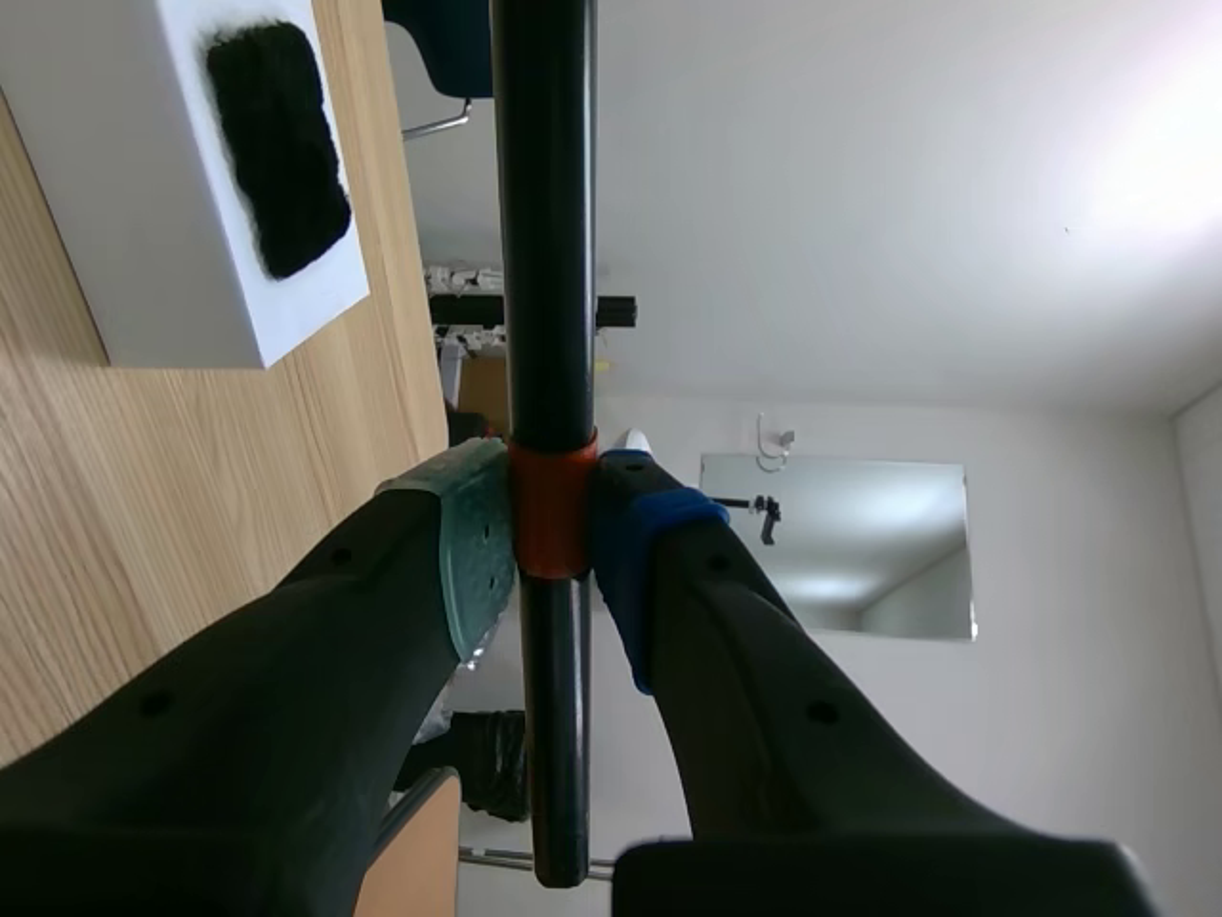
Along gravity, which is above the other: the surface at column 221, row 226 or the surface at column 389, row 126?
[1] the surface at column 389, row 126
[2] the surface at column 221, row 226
[2] the surface at column 221, row 226
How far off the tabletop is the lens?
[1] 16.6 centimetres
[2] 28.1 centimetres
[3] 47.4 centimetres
[2] 28.1 centimetres
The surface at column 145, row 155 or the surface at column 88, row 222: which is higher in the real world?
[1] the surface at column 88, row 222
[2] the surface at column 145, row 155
[2] the surface at column 145, row 155
